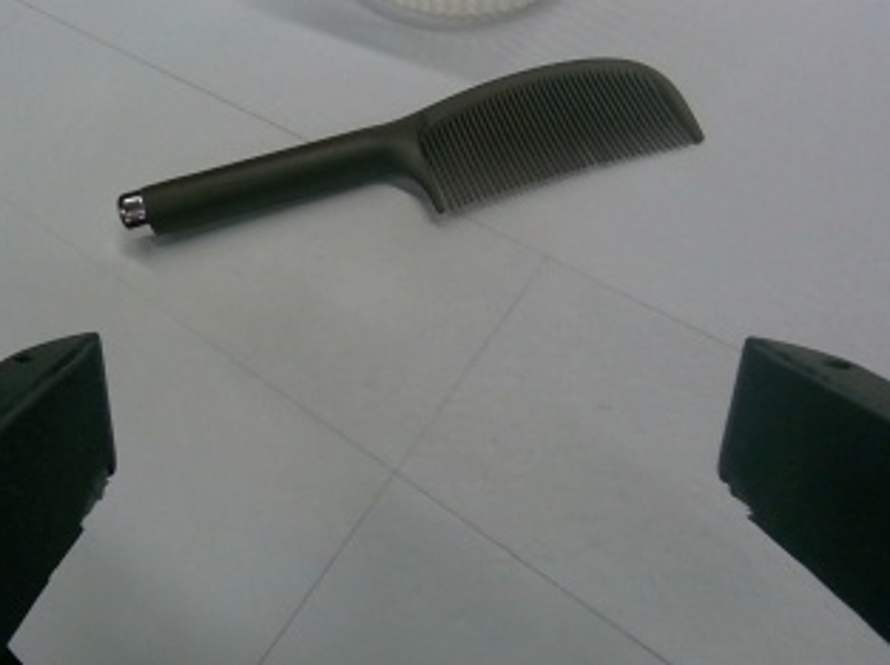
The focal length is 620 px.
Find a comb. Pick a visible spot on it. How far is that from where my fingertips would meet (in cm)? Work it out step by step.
Where the fingertips would meet: at (406, 359), depth ≈ 11.2 cm
Comb: at (425, 152), depth ≈ 23.5 cm
Ahead = object depth - fingertip depth = 23.5 - 11.2 = 12.3 cm
Right of the fingertips ≈ 1.7 cm
Down from the fingertips ≈ -7.2 cm
Straight-line distance = sqrt(ahead^2 + right^2 + down^2) = sqrt(12.3^2 + 1.7^2 + (-7.2)^2) = 14.4 cm
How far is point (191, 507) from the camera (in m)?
0.195
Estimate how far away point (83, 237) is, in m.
0.250
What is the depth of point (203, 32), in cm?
29.8
